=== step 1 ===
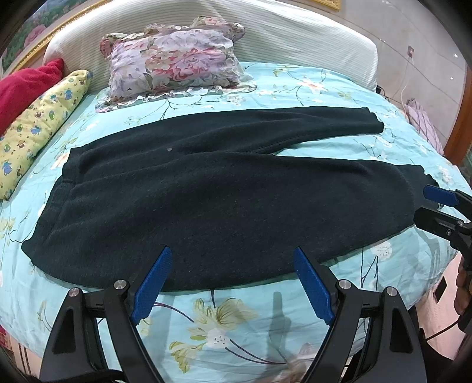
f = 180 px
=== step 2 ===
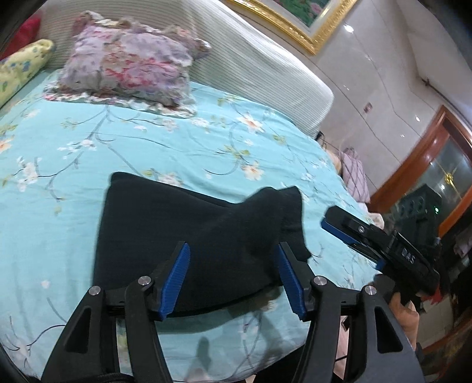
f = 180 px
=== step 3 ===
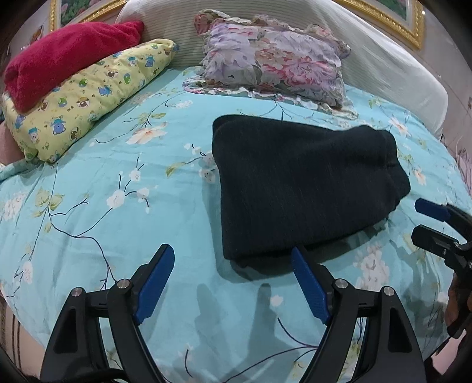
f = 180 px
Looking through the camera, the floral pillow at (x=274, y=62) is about 333 mm away.
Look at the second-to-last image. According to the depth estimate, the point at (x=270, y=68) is 558 mm from the camera.
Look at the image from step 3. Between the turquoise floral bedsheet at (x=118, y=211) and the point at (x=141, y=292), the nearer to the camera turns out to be the point at (x=141, y=292).
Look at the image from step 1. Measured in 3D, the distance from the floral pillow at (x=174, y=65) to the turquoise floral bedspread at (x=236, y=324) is 527 mm.
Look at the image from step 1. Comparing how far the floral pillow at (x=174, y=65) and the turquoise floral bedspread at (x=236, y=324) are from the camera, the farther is the floral pillow.
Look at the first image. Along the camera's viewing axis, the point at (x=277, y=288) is 138 mm out.
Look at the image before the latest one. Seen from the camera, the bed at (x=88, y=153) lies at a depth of 227 mm.
